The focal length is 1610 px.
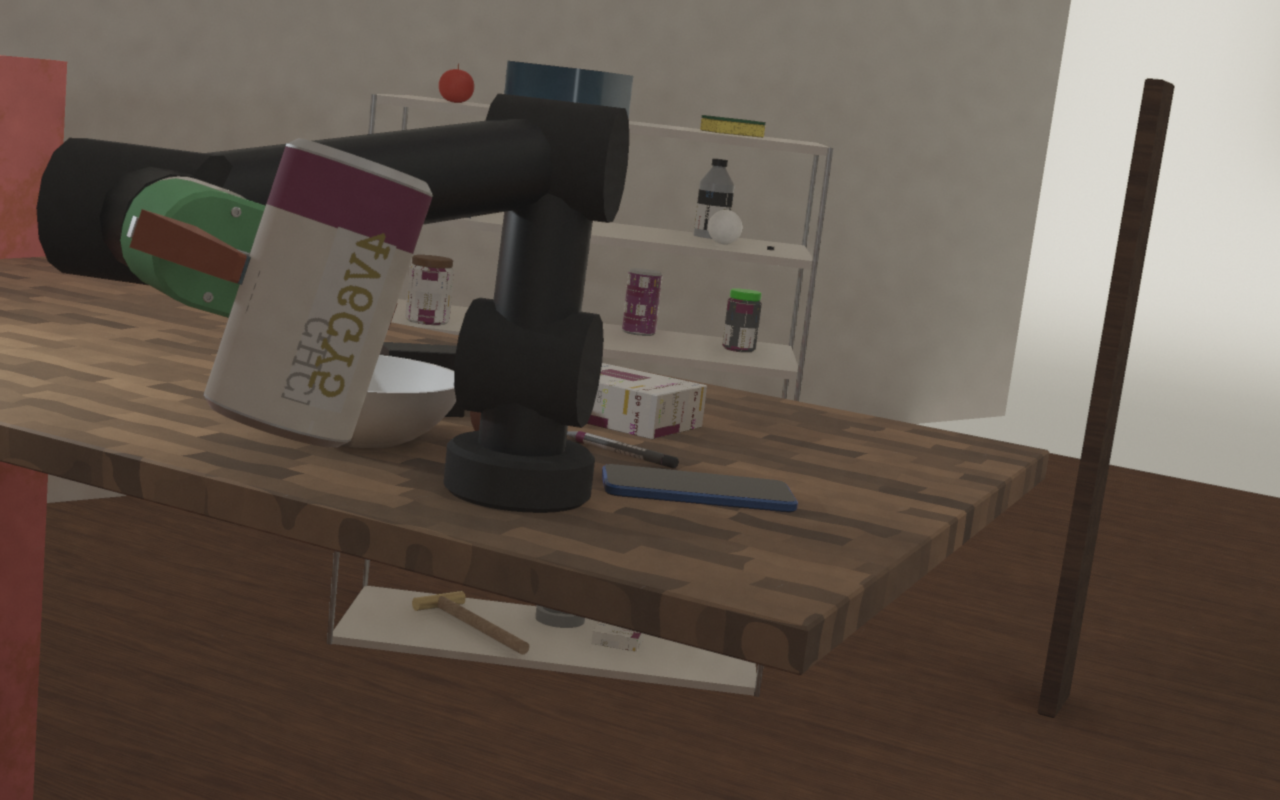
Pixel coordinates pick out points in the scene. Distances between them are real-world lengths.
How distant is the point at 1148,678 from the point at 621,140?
2.587 m

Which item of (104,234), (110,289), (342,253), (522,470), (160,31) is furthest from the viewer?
(160,31)

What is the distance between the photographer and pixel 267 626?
10.008ft

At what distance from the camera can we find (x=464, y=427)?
133.9cm

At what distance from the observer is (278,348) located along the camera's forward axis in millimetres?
673

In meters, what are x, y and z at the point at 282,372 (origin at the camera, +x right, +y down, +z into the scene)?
(-0.149, -0.011, 0.673)

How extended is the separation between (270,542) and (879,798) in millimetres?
1583

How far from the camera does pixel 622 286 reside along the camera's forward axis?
4740 millimetres

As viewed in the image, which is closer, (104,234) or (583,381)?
(104,234)

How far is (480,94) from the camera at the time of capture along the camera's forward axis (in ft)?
13.932

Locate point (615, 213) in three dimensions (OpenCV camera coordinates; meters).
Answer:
(-0.017, -0.130, 1.127)

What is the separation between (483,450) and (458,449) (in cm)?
1.7

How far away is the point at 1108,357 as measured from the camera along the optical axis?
292.0 centimetres

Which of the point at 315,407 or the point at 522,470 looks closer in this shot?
the point at 315,407

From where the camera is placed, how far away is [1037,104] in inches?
234.71

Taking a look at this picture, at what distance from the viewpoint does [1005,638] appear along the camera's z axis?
349.7 cm

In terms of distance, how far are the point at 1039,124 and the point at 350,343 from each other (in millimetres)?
5643
